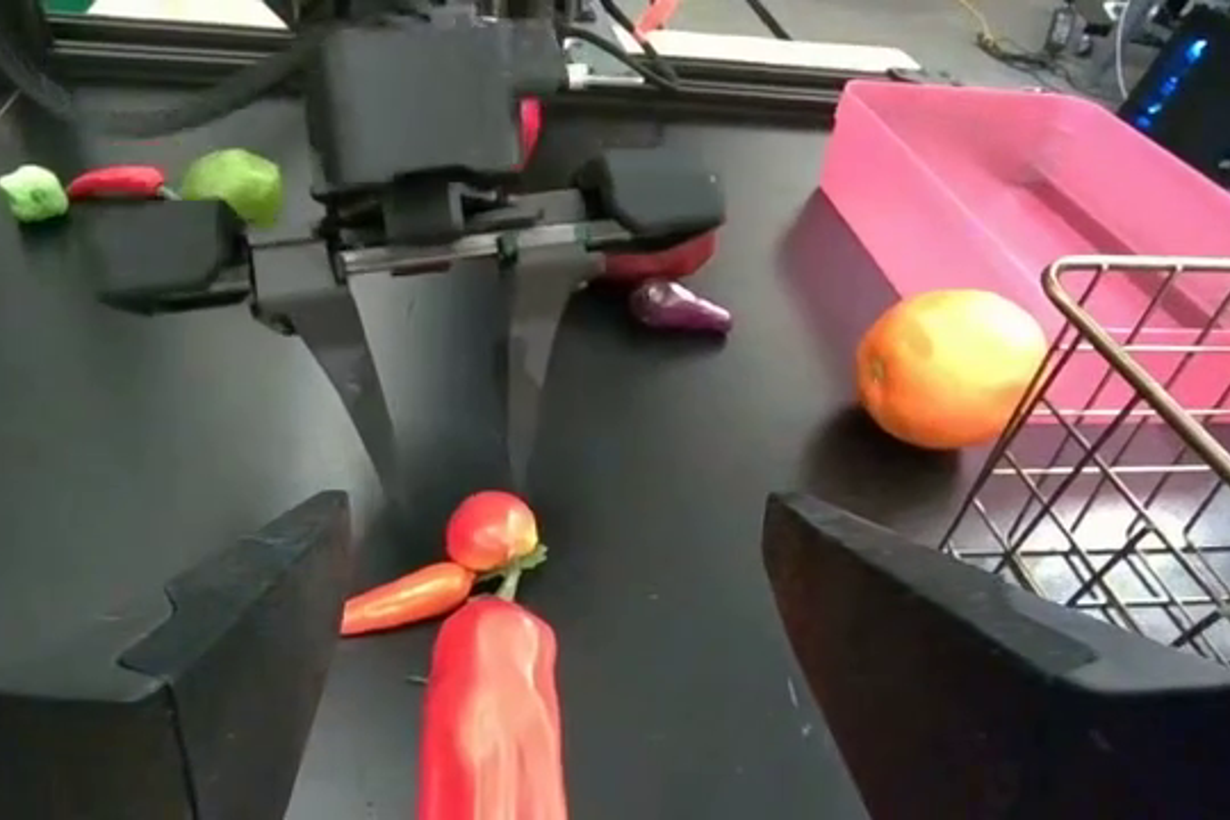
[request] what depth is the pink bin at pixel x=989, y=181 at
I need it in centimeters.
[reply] 53.8 centimeters
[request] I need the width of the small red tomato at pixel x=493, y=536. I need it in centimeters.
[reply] 3.1 centimeters
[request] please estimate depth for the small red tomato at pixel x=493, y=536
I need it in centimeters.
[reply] 25.6 centimeters
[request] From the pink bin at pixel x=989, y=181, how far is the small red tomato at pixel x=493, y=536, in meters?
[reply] 0.501 meters
